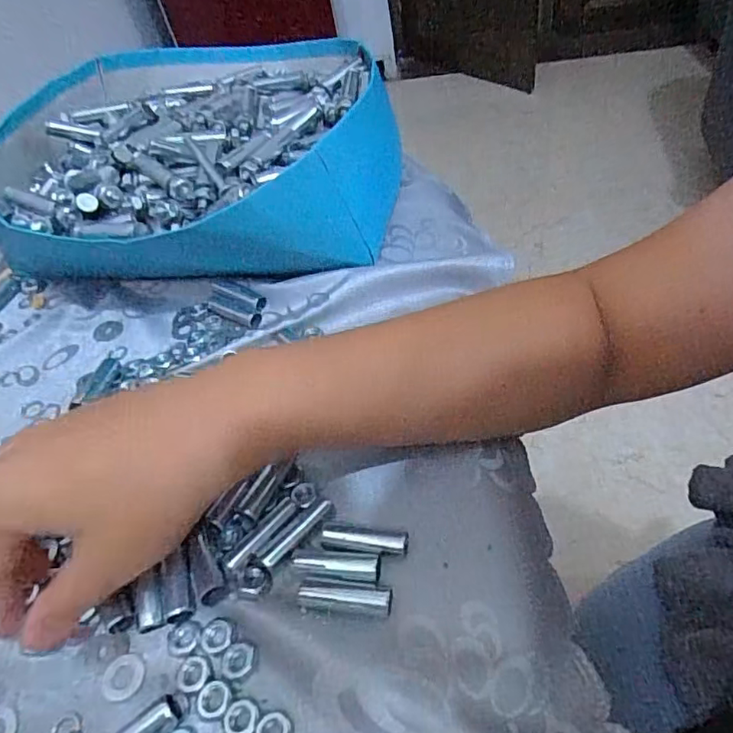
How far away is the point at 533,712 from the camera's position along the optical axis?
0.22 meters

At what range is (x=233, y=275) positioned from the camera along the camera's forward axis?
38.8 centimetres

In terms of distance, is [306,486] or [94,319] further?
[94,319]

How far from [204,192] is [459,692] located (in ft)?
0.95

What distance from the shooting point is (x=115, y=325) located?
39.3 cm

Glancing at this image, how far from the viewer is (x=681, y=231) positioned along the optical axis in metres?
0.27

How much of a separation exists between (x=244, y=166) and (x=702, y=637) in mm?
422

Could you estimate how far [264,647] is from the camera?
245 millimetres

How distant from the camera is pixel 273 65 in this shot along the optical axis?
49.8cm

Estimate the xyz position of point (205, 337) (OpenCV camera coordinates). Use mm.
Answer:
(-102, -21, 369)

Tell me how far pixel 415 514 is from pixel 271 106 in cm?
30.4

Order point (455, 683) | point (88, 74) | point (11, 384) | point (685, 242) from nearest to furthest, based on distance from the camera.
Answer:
point (455, 683)
point (685, 242)
point (11, 384)
point (88, 74)

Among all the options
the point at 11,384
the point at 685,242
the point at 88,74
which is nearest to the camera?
the point at 685,242

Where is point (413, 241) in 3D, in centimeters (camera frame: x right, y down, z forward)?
(3.5, -9.5, 40.5)

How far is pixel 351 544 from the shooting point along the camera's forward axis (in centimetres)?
26.1

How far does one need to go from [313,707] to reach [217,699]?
0.126 ft

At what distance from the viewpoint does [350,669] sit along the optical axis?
230 millimetres

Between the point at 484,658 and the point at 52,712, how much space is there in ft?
0.56

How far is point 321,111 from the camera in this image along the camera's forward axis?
0.38 m

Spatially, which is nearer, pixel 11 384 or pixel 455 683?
pixel 455 683

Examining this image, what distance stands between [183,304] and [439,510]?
0.758ft

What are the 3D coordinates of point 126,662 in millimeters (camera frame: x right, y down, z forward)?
(-97, 120, 253)

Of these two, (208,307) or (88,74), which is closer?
(208,307)
